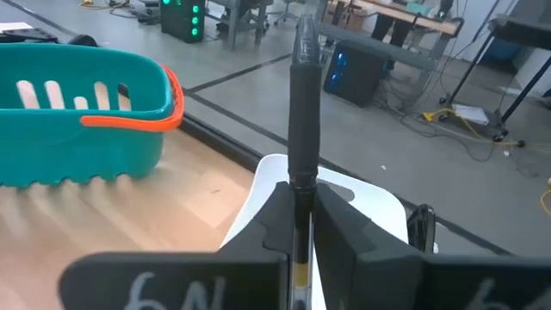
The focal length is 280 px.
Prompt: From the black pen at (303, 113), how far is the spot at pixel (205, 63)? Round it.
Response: 2.7 metres

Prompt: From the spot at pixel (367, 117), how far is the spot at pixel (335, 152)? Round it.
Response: 0.7 metres

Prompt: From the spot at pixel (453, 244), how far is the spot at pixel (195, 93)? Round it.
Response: 1.9 metres

